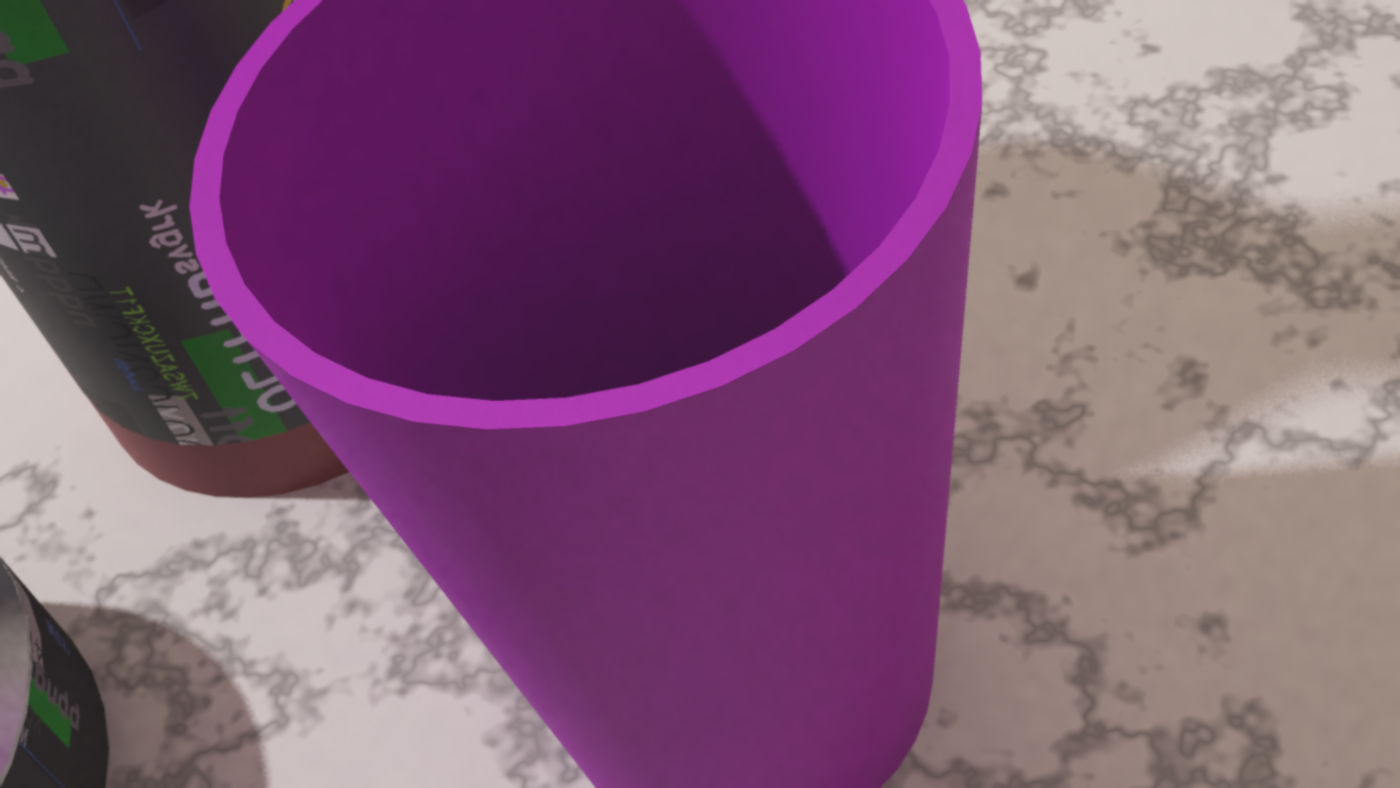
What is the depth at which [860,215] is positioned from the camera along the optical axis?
0.22 m

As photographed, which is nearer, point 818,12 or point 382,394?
point 382,394

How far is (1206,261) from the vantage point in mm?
296

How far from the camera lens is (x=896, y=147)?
0.20m

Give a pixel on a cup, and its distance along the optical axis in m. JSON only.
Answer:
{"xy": [614, 258], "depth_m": 0.237}

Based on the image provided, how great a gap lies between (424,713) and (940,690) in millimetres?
76

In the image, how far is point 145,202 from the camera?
0.804 feet

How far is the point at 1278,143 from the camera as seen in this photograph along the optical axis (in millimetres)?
309

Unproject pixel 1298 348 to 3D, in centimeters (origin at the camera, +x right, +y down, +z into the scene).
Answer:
(9.4, -0.7, 28.2)

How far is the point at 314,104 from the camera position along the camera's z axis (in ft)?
0.64

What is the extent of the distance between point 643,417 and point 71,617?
171 mm

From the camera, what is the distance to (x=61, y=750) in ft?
0.82

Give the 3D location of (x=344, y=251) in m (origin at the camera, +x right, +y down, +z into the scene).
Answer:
(-0.040, -0.016, 0.204)

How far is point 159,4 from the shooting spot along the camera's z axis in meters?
0.23

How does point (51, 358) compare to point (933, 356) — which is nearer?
point (933, 356)

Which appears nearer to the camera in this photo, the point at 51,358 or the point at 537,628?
the point at 537,628

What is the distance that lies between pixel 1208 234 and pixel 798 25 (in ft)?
0.40
